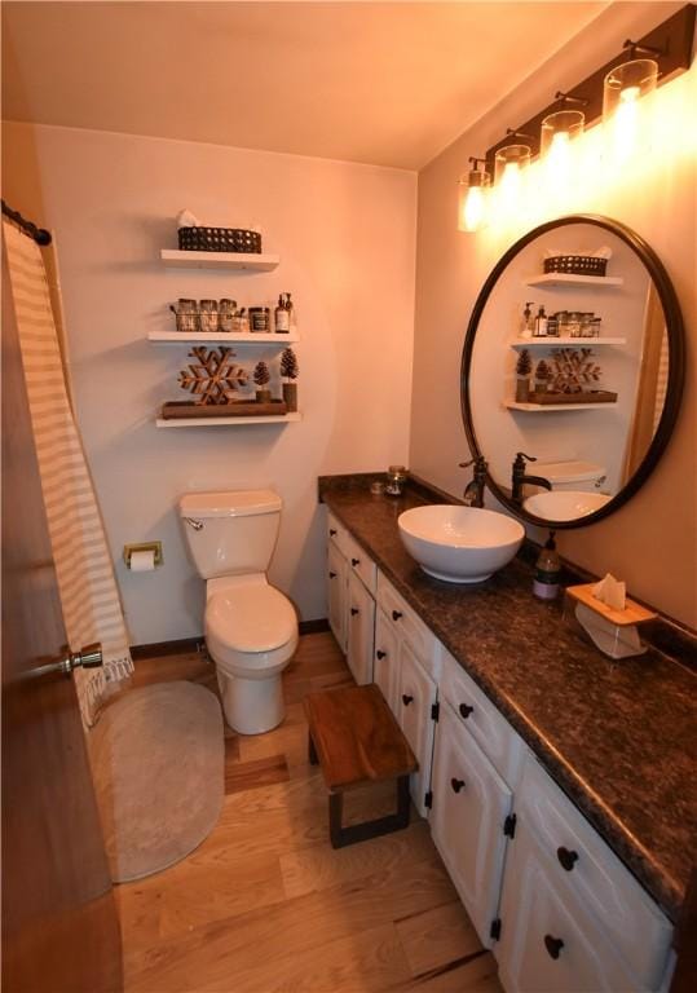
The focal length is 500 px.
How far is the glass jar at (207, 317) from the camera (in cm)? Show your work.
Edges: (208, 299), (208, 332)
Real span ≈ 14.2 cm
Span in pixels = 332 − 299 = 33 px
Distance = focal length × real span ÷ span in pixels = 500 × 14.2 ÷ 33 = 215.2 cm
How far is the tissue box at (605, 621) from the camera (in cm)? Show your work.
Edges: (567, 588), (648, 622)
Real span ≈ 21.4 cm
Span in pixels = √((648 − 567)² + (622 − 588)²) = 88 px
Distance = focal length × real span ÷ span in pixels = 500 × 21.4 ÷ 88 = 121.6 cm
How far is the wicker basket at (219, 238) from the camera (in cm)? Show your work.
Edges: (177, 237), (262, 242)
Real span ≈ 34.7 cm
Span in pixels = √((262 − 177)² + (242 − 237)²) = 85 px
Distance = focal length × real span ÷ span in pixels = 500 × 34.7 ÷ 85 = 204.1 cm
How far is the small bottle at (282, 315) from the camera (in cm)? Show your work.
Edges: (285, 292), (281, 333)
Real span ≈ 18.1 cm
Span in pixels = √((285 − 281)² + (333 − 292)²) = 41 px
Distance = focal length × real span ÷ span in pixels = 500 × 18.1 ÷ 41 = 220.7 cm
